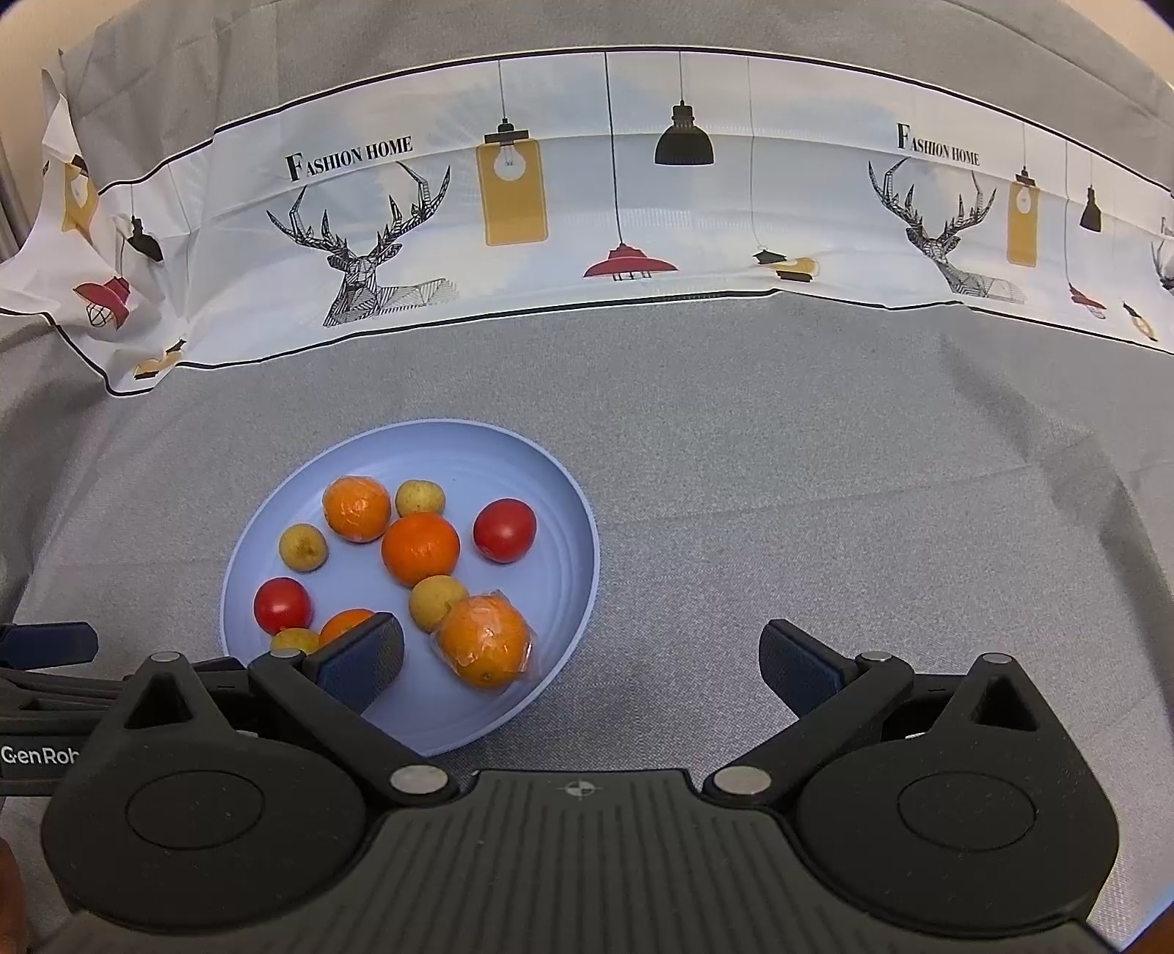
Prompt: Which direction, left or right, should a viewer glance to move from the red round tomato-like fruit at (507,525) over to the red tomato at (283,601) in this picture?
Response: left

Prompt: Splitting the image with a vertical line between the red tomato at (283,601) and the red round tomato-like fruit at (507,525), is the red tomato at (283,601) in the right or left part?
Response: left

